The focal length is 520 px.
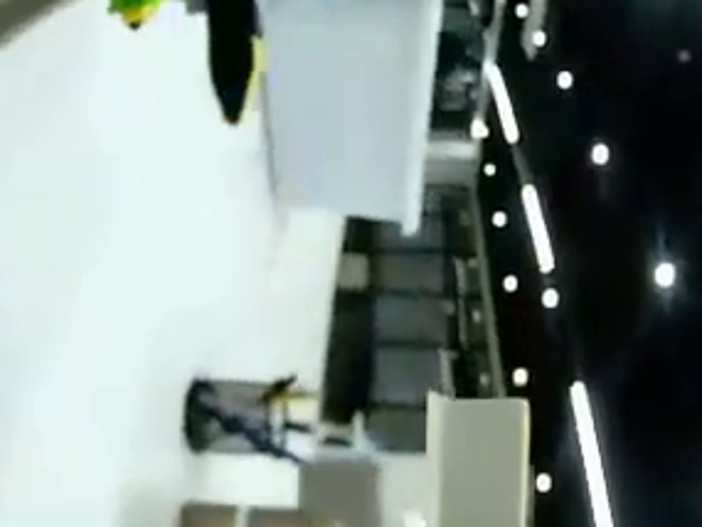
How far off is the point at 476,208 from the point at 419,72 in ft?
20.459

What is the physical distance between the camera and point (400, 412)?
5.641 m

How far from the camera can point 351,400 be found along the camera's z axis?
18.544 feet

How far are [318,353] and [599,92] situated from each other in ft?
13.497

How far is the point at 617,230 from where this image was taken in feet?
12.639

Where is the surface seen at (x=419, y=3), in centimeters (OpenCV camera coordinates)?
(6.9, -34.5, 62.6)

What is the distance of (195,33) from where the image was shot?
18.69 inches

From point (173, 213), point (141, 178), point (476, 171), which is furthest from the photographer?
point (476, 171)

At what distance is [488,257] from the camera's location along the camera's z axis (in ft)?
20.718

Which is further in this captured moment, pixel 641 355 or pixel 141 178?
pixel 641 355

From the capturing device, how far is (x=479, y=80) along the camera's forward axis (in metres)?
6.699

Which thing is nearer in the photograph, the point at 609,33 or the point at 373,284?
the point at 609,33

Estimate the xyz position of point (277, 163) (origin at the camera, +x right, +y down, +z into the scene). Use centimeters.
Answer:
(-12.2, -16.0, 82.5)

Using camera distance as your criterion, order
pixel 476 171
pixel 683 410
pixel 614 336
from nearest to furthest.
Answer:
pixel 683 410, pixel 614 336, pixel 476 171

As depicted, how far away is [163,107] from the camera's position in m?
0.432

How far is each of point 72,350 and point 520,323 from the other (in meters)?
5.869

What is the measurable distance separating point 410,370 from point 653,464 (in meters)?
3.259

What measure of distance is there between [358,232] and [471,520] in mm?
6581

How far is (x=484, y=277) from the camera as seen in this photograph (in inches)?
242.61

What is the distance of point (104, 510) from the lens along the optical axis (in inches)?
12.59

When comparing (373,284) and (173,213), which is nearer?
(173,213)

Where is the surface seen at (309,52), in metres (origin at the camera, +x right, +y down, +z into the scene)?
(-0.071, -0.295, 0.693)

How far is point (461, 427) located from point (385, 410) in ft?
19.129
